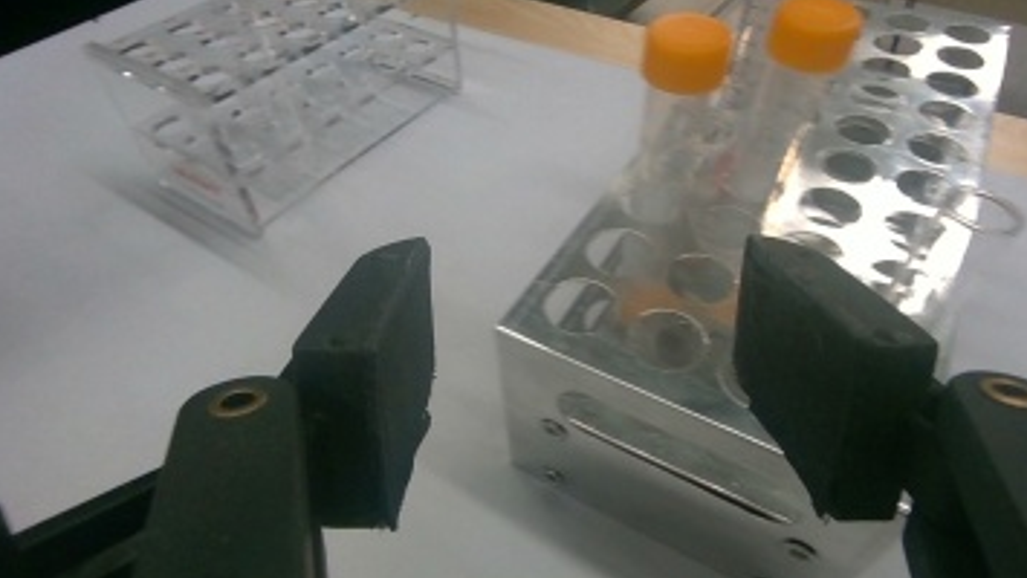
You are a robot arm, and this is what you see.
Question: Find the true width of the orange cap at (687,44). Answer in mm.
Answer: 19 millimetres

